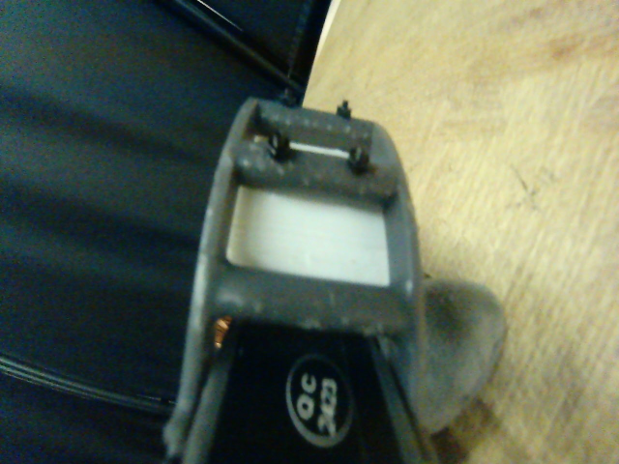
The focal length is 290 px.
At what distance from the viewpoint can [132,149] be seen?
66.7cm

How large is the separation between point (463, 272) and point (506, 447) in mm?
46

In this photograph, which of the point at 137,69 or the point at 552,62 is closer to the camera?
the point at 552,62

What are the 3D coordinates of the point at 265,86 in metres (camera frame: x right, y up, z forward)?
(-0.034, 0.316, 0.723)

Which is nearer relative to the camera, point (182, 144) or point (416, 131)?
point (416, 131)

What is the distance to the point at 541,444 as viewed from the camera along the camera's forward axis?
0.182 ft

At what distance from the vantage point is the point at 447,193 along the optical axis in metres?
0.11

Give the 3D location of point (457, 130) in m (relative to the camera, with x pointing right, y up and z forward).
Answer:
(0.078, 0.033, 0.116)

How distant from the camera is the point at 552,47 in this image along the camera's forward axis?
0.278ft

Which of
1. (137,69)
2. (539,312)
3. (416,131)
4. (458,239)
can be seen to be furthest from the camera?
(137,69)

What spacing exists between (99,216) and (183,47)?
1.447 ft

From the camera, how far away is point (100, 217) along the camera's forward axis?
0.66 m

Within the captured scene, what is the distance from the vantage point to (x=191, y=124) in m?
0.68

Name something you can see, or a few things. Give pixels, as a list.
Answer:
- grey toy [463, 353]

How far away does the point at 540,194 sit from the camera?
0.07 metres

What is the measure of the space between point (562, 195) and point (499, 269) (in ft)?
0.08

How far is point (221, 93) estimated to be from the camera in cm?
68.8
